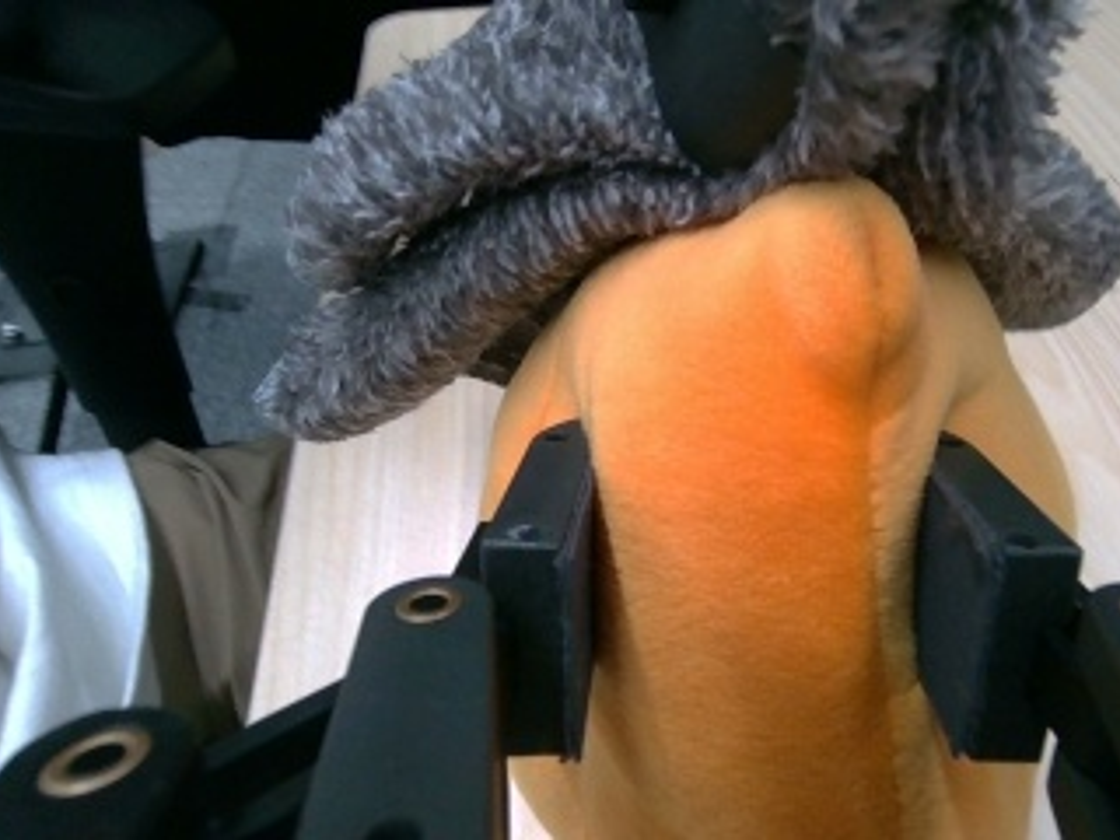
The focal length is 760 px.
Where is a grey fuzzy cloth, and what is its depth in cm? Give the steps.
Location: (502, 166)
Edge pixels: (296, 239), (1042, 121)
Size in pixels = √((1042 − 296)² + (239 − 121)²) = 755 px
True size ≈ 9.8 cm
Depth = focal length × true size / size in pixels = 760 × 9.8 / 755 = 9.9 cm
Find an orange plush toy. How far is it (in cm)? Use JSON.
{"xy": [754, 306], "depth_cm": 7.1}
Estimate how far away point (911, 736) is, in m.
0.081
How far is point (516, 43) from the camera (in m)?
0.092
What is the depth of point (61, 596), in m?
0.265
